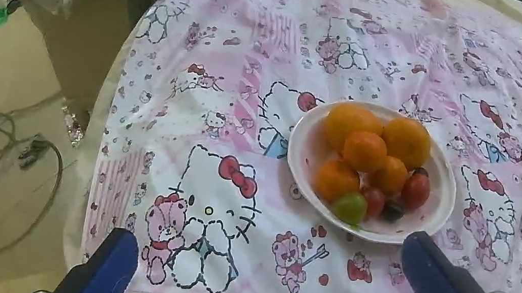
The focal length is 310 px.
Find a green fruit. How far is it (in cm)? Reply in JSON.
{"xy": [349, 207], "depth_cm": 27.6}
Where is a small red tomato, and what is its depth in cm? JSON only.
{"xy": [415, 194], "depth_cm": 30.5}
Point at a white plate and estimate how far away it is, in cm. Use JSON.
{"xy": [307, 150], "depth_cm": 34.5}
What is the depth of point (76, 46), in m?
0.69
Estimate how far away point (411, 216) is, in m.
0.31
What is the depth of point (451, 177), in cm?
32.3
